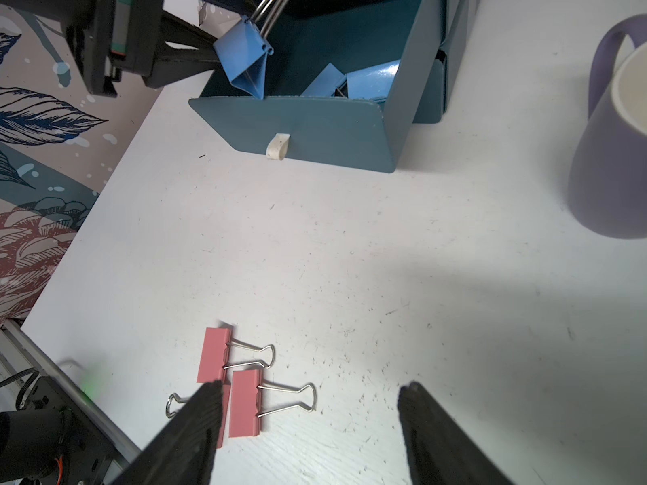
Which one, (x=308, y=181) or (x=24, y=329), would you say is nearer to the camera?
(x=308, y=181)

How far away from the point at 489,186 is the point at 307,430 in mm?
261

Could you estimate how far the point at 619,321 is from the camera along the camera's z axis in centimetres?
19.6

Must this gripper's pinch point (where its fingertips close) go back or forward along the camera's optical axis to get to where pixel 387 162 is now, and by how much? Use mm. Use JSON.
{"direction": "forward", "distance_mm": 108}

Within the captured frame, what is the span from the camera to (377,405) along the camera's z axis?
22.4 cm

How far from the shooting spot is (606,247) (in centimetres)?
21.5

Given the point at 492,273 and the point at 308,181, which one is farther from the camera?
the point at 308,181

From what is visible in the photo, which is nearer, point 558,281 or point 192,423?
point 192,423

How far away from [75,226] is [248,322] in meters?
0.522

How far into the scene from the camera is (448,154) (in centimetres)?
28.7

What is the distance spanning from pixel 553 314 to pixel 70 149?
0.779 m

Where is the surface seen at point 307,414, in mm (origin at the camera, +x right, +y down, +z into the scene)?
(-15, 140, 239)

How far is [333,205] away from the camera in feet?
1.027

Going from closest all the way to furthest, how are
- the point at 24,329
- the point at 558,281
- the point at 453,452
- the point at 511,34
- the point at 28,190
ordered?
the point at 453,452, the point at 558,281, the point at 511,34, the point at 24,329, the point at 28,190

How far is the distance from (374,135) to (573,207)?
0.560 feet

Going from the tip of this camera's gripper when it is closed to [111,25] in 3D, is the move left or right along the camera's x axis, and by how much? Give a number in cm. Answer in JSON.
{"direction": "left", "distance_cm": 10.4}

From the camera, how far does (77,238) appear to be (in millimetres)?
490

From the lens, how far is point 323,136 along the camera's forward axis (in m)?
0.205

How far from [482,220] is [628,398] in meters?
0.138

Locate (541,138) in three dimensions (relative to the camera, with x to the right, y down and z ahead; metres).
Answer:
(0.198, -0.089, 0.261)

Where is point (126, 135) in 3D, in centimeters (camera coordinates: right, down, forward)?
(-45.5, -23.1, 59.7)

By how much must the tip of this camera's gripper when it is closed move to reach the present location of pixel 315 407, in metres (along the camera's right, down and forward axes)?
(-0.002, 0.084, 0.143)

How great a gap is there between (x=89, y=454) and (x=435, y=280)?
403mm

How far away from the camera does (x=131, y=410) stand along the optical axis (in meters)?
0.303

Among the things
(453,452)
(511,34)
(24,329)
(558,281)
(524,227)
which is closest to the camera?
(453,452)

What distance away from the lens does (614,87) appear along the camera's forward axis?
153 millimetres

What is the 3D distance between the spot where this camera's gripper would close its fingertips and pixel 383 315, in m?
0.164
